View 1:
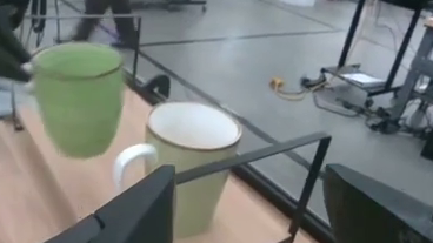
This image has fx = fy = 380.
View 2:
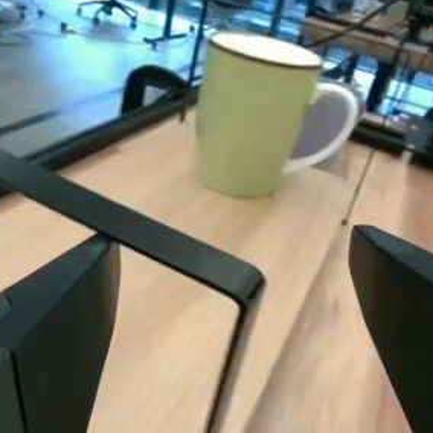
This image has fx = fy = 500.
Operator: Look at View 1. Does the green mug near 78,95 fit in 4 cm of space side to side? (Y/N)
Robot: N
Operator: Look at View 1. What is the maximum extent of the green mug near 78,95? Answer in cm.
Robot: About 12.2 cm
